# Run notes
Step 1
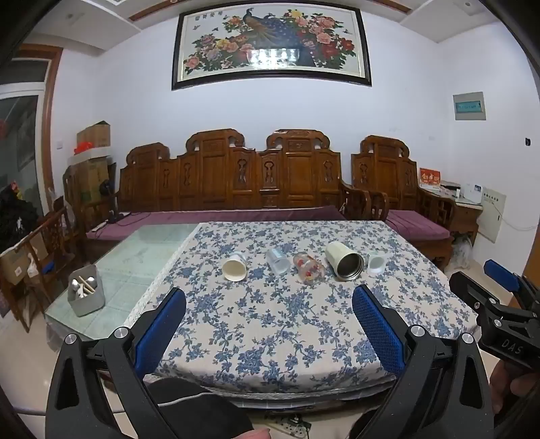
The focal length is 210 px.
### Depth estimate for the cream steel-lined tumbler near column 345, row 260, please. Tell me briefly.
Close to 0.60m.

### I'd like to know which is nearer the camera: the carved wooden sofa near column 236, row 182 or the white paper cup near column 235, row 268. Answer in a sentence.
That's the white paper cup.

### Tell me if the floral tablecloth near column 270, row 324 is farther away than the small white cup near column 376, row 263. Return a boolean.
false

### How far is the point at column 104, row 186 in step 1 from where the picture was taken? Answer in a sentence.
It's roughly 1.43m from the lens.

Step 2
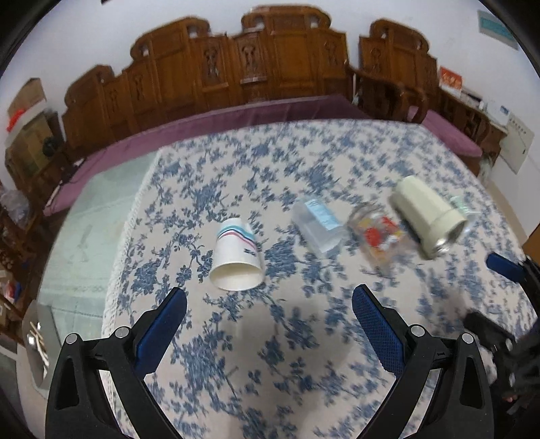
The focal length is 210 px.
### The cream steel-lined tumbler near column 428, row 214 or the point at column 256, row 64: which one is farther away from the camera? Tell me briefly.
The point at column 256, row 64.

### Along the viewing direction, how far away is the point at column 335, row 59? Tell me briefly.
0.90m, roughly.

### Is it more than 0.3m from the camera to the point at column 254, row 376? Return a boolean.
false

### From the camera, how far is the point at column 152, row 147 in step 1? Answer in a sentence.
The depth is 1.63m.

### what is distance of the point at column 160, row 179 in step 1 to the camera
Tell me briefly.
Around 1.68m.

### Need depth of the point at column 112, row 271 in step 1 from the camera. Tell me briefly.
Around 0.61m.

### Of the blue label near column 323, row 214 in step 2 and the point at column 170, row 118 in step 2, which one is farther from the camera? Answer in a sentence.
It's the point at column 170, row 118 in step 2.

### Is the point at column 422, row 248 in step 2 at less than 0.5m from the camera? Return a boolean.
true

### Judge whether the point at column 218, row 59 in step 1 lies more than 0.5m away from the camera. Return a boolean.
true

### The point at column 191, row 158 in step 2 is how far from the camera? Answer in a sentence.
The depth is 0.51m.

